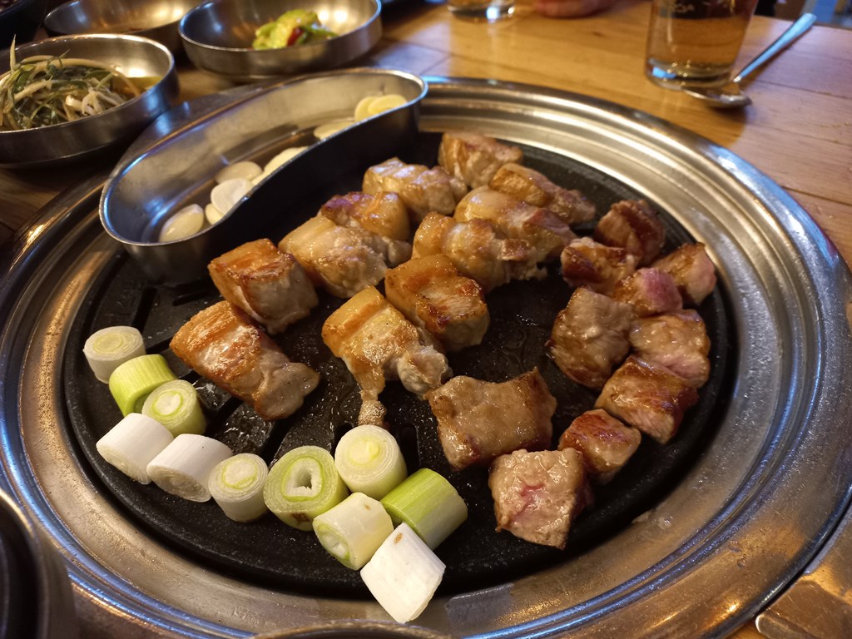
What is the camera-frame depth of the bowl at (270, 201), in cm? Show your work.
Edges: (137, 263), (422, 78)
True size across the line of sight ≈ 21.8 cm
Apparent size = √((422 − 137)² + (263 − 78)²) = 340 px
Focal length ≈ 620 px
Depth = focal length × true size / apparent size = 620 × 21.8 / 340 = 39.8 cm
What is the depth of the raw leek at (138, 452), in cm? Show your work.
Edges: (96, 443), (150, 480)
True size across the line of sight ≈ 2.5 cm
Apparent size = √((150 − 96)² + (480 − 443)²) = 65 px
Depth = focal length × true size / apparent size = 620 × 2.5 / 65 = 23.8 cm
